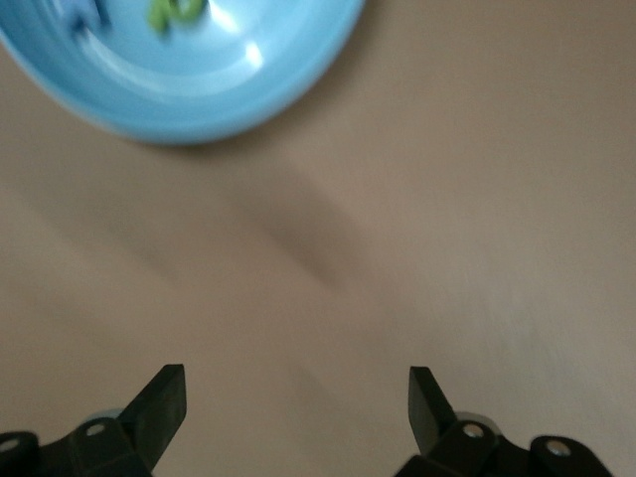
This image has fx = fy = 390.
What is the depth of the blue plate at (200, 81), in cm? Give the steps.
Real span: about 14.5 cm
Opposite edges: (28, 71), (323, 71)
Apparent span = 323 - 28 = 295 px
Depth = focal length * real span / apparent span = 390 * 14.5 / 295 = 19.2 cm
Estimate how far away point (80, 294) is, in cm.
23.4
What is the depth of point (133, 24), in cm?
20.0
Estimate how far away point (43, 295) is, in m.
0.24
